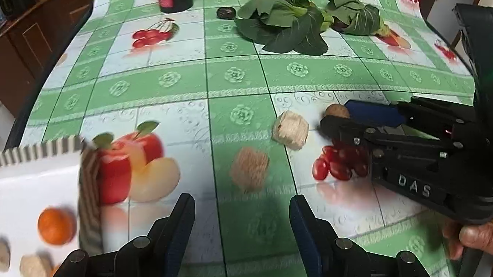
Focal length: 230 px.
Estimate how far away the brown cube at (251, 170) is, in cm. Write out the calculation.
Physical size ≈ 2.4 cm
Endpoints: (231, 165), (266, 174)
Size in the image = √((266 − 231)² + (174 − 165)²) = 36 px
Depth = focal length × physical size / size in the image = 230 × 2.4 / 36 = 15.3 cm
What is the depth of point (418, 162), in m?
0.094
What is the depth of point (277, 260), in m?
0.138
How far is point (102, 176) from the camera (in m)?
0.165
